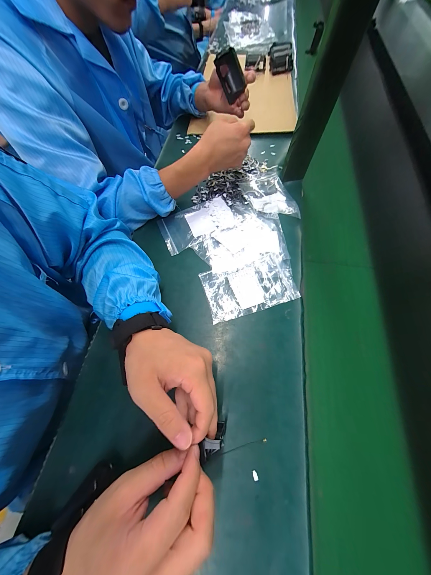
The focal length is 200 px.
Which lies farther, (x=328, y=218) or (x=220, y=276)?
(x=328, y=218)

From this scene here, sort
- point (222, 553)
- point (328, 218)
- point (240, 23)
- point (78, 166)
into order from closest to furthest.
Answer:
point (222, 553)
point (78, 166)
point (328, 218)
point (240, 23)

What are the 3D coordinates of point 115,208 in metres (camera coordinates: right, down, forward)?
(-0.190, -0.150, 0.371)

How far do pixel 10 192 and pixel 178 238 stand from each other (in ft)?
0.774

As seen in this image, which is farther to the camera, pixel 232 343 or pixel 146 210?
pixel 146 210

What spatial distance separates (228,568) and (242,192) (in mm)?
563

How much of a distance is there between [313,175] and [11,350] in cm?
56.7

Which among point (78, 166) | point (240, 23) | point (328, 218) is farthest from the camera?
point (240, 23)

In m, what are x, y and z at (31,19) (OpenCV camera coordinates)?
(-0.283, -0.410, 0.299)

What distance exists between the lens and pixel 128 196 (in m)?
0.365

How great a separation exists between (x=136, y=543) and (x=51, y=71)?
610 mm

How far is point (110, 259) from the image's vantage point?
0.292 metres

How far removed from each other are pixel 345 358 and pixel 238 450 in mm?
273

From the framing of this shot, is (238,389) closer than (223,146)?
Yes

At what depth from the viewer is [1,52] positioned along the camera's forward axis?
268mm

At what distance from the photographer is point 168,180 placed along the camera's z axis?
378 mm

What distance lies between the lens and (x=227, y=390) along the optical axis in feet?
0.937

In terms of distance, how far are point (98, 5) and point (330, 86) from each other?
1.322 feet

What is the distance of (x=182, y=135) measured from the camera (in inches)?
20.53

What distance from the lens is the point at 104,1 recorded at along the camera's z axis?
0.321 m

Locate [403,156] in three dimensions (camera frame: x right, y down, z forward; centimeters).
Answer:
(77.4, -54.1, 80.6)

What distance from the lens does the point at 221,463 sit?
25.2cm

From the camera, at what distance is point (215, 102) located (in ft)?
1.547
